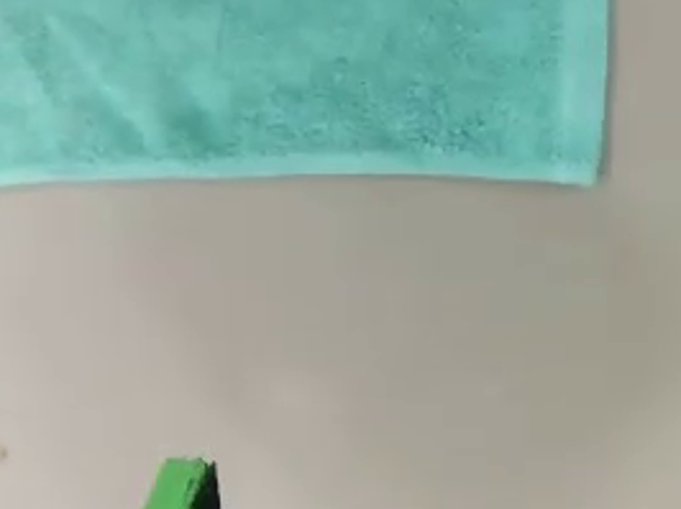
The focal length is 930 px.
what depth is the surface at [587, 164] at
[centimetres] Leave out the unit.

32.6

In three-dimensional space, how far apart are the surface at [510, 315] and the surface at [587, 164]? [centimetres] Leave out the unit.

6.8

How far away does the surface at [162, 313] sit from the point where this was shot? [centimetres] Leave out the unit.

41.8

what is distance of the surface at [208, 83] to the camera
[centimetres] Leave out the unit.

37.4

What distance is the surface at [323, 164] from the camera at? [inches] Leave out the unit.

14.4

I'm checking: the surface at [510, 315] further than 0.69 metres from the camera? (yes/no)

No

